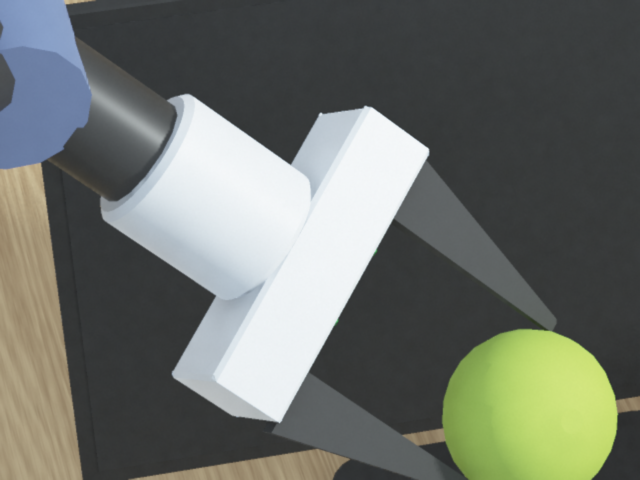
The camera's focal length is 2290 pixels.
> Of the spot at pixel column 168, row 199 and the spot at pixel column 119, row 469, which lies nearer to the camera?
The spot at pixel column 168, row 199
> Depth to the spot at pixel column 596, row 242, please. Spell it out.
One hundred seventeen centimetres
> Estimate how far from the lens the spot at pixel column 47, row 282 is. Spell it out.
One hundred fifty-one centimetres
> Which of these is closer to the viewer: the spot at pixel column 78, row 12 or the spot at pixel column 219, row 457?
The spot at pixel column 78, row 12
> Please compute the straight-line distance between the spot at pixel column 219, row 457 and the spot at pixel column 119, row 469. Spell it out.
Five centimetres
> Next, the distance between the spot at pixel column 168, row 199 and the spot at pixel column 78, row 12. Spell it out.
Fourteen centimetres
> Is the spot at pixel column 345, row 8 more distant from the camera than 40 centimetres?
Yes
